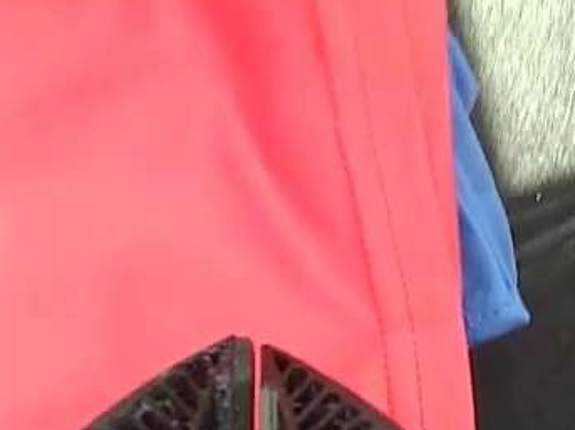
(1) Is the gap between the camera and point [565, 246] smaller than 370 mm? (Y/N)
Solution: Y
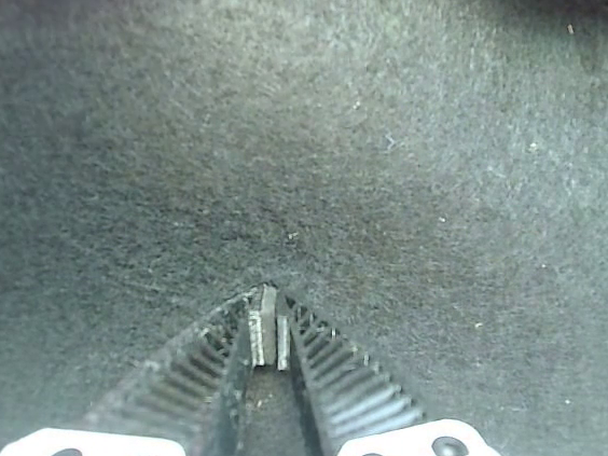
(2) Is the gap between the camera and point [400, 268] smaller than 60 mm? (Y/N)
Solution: N
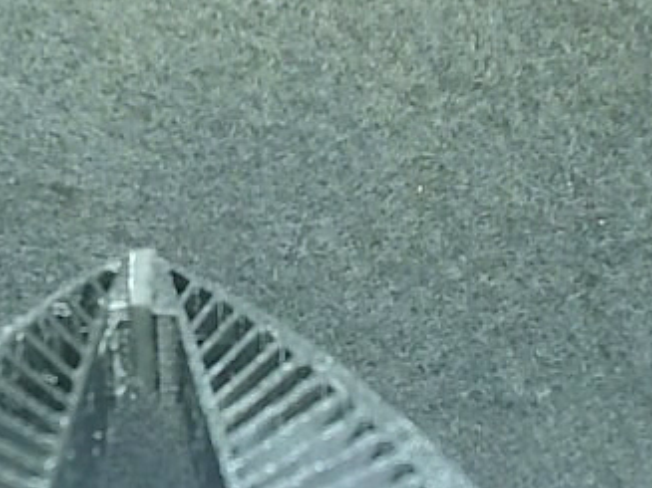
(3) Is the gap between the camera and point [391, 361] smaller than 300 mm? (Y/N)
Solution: Y
